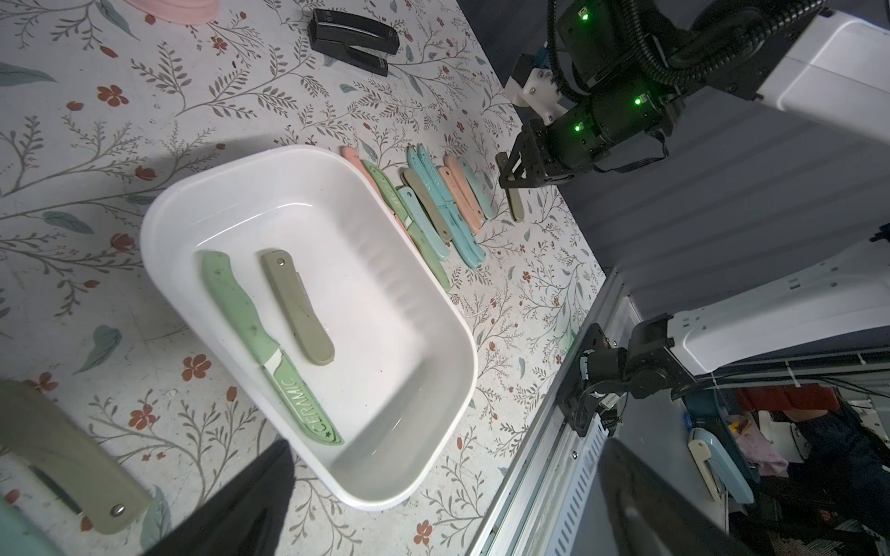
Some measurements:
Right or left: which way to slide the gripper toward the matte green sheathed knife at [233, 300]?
left
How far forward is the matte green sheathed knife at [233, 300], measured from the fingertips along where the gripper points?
14.4 cm
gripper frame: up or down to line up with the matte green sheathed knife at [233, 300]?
down
